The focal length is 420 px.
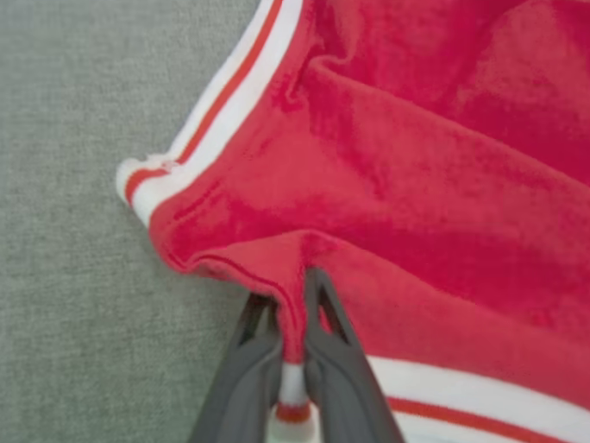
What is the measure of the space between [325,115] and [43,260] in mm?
98

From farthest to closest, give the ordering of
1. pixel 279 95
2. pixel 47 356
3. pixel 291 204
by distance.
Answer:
pixel 279 95
pixel 291 204
pixel 47 356

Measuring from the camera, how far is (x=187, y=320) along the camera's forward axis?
0.365 feet

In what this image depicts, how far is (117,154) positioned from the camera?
0.13m

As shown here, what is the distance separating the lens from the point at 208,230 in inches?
4.59

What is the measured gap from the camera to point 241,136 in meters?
0.14

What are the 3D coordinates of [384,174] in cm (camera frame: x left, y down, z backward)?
(-2.8, -1.5, -13.5)

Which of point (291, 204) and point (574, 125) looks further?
point (574, 125)

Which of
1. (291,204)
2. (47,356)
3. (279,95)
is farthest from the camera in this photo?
(279,95)

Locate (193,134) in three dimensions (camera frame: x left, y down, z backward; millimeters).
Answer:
(31, -27, -131)

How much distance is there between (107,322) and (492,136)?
0.14 m

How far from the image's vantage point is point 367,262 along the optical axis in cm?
12.0

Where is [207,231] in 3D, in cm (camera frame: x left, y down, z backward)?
(2.4, 0.3, -11.6)

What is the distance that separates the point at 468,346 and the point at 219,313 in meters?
0.07

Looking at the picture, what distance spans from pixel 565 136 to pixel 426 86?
0.165 feet

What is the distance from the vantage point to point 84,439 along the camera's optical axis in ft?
0.31

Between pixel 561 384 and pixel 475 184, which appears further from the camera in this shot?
pixel 475 184

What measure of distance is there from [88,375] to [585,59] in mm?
188

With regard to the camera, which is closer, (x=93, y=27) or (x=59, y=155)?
(x=59, y=155)

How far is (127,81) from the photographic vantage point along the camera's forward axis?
0.471ft

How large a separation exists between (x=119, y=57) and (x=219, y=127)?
0.161 ft

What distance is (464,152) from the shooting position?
140 mm

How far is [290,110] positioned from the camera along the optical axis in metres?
0.15
